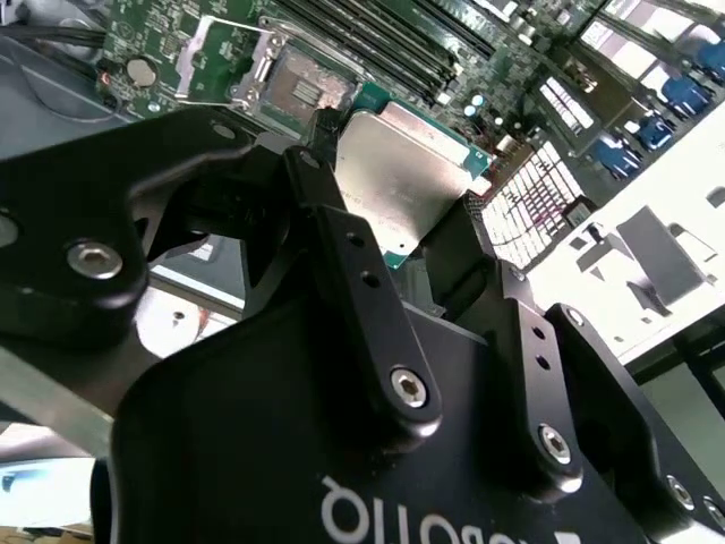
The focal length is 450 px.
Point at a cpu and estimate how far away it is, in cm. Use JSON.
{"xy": [398, 176], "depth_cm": 15.0}
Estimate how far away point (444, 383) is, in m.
0.085
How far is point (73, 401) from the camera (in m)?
0.060
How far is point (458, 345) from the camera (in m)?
0.096
